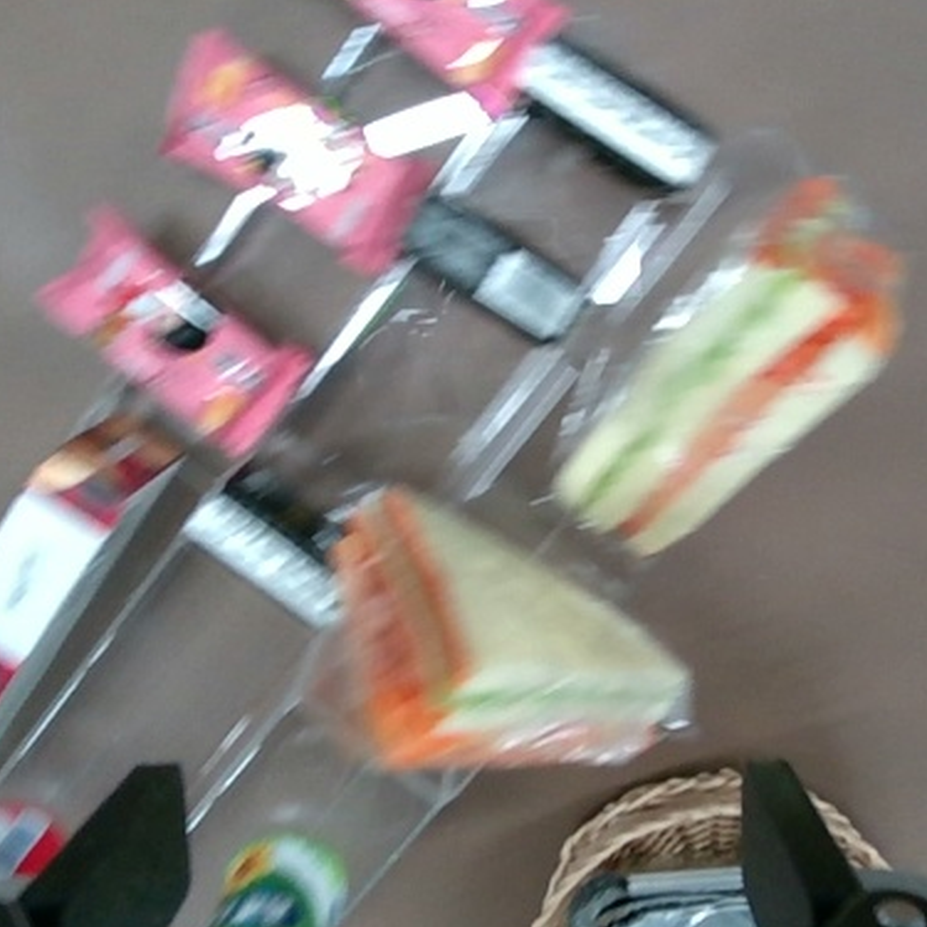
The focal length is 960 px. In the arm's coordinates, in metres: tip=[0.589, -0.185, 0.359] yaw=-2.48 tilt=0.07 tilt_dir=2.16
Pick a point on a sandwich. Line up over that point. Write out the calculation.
Sandwich: at (787, 330)
Going straight down, the gripper lands at: (520, 412)
Offset right in the image ≈ 0.080 m
Offset up in the image ≈ 0.062 m
Image right, in the arm's axes = (cos(yaw), sin(yaw)) = (cos(-2.48), sin(-2.48)) = (-0.789, -0.614)
Image up, in the arm's axes = (-sin(yaw), cos(yaw)) = (0.614, -0.789)
Move = offset right × image right + offset up × image up = 0.080 × (-0.789, -0.614) + 0.062 × (0.614, -0.789) = (-0.025, -0.098) m
New position = tip + move = (0.589, -0.185) + (-0.025, -0.098) = (0.564, -0.283) m
Length of the move = √((-0.025)² + (-0.098)²) = 0.101 m
Lined up already (within 0.02 m)? 0.101 ≥ 0.02, so no
